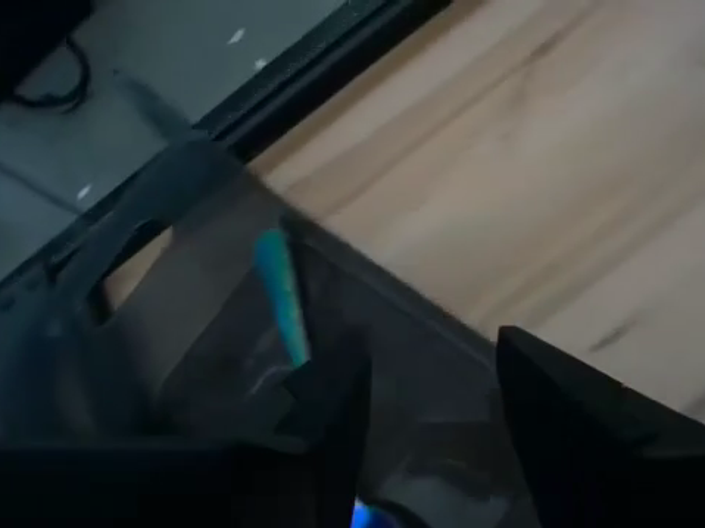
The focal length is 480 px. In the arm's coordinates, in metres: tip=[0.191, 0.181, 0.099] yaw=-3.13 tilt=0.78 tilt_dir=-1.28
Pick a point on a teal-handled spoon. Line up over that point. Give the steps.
Teal-handled spoon: at (280, 296)
Going straight down, the gripper lands at: (492, 407)
Gap right in the picture ≈ -0.104 m
Gap up in the picture ≈ 0.059 m
Picture right, in the arm's axes = (cos(yaw), sin(yaw)) = (cos(-3.13), sin(-3.13)) = (-1.000, -0.012)
Picture up, in the arm's axes = (-sin(yaw), cos(yaw)) = (0.012, -1.000)
Move = gap right × picture right + gap up × picture up = -0.104 × (-1.000, -0.012) + 0.059 × (0.012, -1.000) = (0.105, -0.058) m
Target = tip + move = (0.191, 0.181) + (0.105, -0.058) = (0.296, 0.123) m
Length of the move = √(0.105² + (-0.058)²) = 0.120 m
Lined up before moving (within 0.02 m)? 0.120 ≥ 0.02, so no
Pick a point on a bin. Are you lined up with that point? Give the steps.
Bin: at (147, 315)
Going straight down, the gripper lands at: (492, 407)
Gap right in the picture ≈ -0.190 m
Gap up in the picture ≈ 0.057 m
Picture right, in the arm's axes = (cos(yaw), sin(yaw)) = (cos(-3.13), sin(-3.13)) = (-1.000, -0.012)
Picture up, in the arm's axes = (-sin(yaw), cos(yaw)) = (0.012, -1.000)
Move = gap right × picture right + gap up × picture up = -0.190 × (-1.000, -0.012) + 0.057 × (0.012, -1.000) = (0.191, -0.055) m
Target = tip + move = (0.191, 0.181) + (0.191, -0.055) = (0.382, 0.126) m
Length of the move = √(0.191² + (-0.055)²) = 0.199 m
Lined up (within 0.02 m)? 0.199 ≥ 0.02, so no
